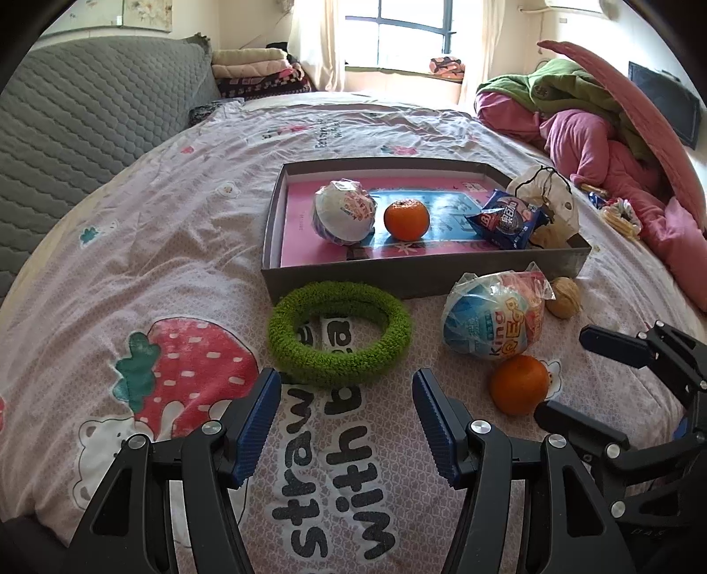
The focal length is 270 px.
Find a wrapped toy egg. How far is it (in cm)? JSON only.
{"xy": [345, 212], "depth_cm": 18.9}
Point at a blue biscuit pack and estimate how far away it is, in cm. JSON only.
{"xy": [508, 223], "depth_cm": 20.7}
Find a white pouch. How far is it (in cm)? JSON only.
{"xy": [553, 198], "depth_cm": 20.3}
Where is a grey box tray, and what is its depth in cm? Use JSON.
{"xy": [424, 276], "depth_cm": 18.0}
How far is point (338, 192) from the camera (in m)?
0.19
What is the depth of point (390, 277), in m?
0.18
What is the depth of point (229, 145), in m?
0.46
